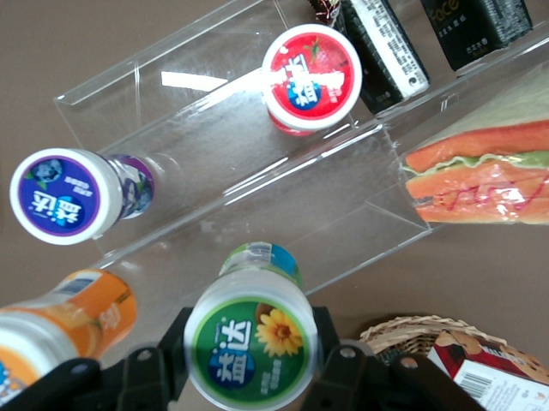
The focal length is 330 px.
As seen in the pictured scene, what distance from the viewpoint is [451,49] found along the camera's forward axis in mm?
238

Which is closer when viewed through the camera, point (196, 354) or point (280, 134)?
point (196, 354)

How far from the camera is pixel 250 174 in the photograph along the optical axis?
348 mm

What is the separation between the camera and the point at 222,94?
33.9cm

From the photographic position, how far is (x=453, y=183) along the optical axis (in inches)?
6.76

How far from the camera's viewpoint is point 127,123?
13.47 inches

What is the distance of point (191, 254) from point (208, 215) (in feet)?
0.155

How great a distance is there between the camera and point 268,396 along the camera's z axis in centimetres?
12.6

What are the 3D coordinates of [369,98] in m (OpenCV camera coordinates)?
(0.065, -0.077, 0.235)

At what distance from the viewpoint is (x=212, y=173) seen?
34.8cm

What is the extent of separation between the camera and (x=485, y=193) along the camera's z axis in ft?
0.521

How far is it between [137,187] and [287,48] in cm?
13.9

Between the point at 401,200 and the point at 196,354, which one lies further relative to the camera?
the point at 401,200

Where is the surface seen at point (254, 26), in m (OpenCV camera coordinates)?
(-0.024, -0.181, 0.332)

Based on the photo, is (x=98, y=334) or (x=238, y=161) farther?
(x=238, y=161)

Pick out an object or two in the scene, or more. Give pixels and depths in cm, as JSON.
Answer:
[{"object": "green gum", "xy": [251, 349], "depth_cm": 12.6}]

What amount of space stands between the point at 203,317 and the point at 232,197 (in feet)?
0.758

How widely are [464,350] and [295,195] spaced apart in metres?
0.201
